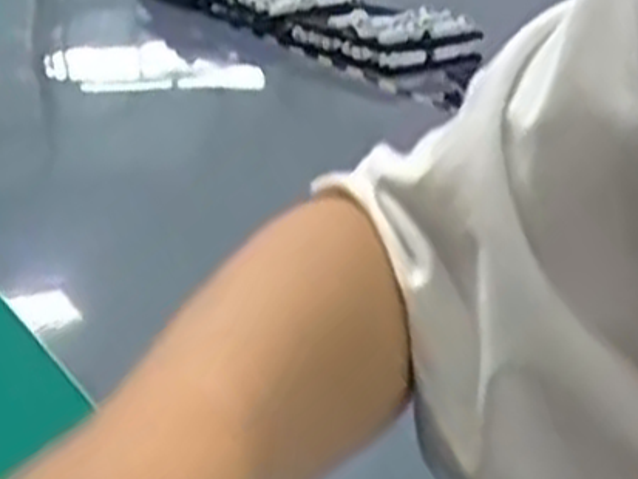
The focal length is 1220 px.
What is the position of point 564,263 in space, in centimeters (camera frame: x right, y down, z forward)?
(6.5, 0.6, 33.1)

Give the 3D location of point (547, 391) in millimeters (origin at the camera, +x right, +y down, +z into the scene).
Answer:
(62, 42, 342)

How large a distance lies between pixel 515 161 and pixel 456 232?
1.00 inches

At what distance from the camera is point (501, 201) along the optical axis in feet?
1.087

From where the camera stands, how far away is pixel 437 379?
1.162ft

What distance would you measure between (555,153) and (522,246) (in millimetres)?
27

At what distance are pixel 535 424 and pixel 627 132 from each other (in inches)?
3.36

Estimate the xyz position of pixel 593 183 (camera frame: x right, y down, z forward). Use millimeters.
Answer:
(70, -14, 322)

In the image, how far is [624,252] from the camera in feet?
1.070

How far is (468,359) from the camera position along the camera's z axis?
0.349 m

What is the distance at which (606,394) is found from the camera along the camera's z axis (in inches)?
13.64

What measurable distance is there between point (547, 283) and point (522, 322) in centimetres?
1.2

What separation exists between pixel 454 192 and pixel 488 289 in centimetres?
2.8

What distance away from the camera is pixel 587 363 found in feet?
1.120

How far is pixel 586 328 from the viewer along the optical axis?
13.30 inches

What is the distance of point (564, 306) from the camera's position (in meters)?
0.336

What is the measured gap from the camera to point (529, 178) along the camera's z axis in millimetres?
326

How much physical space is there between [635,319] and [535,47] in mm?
80
